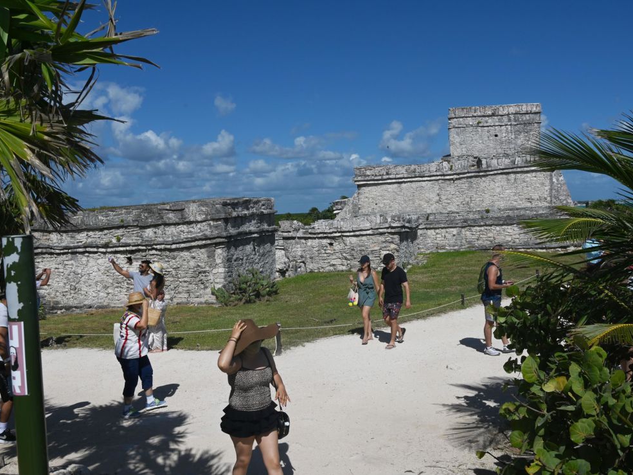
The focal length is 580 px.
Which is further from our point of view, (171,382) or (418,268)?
(418,268)

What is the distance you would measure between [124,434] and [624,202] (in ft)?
18.2

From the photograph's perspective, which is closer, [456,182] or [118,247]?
[118,247]

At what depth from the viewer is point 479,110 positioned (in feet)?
102

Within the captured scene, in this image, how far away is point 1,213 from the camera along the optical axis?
5332 millimetres

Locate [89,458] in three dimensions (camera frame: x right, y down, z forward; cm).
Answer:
(-225, 219, 578)

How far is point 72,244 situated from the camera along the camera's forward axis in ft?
49.6

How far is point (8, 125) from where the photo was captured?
3.85m

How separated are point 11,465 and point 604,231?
571cm

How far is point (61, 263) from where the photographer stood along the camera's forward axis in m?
15.3

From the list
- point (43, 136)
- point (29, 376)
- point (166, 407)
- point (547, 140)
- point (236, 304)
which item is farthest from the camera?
point (236, 304)

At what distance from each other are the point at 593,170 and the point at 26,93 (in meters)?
4.29

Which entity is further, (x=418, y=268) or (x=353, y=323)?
(x=418, y=268)

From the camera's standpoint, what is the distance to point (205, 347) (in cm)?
1012

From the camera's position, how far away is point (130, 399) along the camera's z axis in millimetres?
7131

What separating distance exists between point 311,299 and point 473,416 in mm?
8143

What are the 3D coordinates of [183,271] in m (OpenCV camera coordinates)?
(-3.30, 0.85, 14.47)

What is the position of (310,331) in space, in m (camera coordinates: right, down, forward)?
(-0.12, 1.73, 10.69)

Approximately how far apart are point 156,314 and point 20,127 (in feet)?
19.7

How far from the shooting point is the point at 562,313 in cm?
493

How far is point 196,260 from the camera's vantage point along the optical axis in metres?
14.4

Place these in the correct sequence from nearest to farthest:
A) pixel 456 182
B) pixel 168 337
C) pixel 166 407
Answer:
pixel 166 407 < pixel 168 337 < pixel 456 182

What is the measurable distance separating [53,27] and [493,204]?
2359 cm
